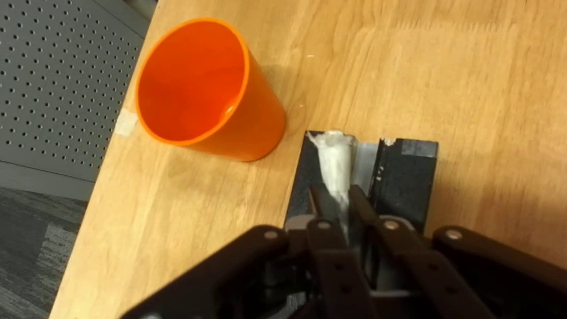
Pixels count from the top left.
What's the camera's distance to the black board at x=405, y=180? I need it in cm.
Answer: approx. 18 cm
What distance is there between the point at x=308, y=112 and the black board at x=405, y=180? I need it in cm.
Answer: approx. 11 cm
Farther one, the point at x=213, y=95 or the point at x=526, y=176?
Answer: the point at x=213, y=95
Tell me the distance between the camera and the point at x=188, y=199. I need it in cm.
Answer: approx. 29 cm
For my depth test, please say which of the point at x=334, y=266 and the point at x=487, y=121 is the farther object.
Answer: the point at x=487, y=121
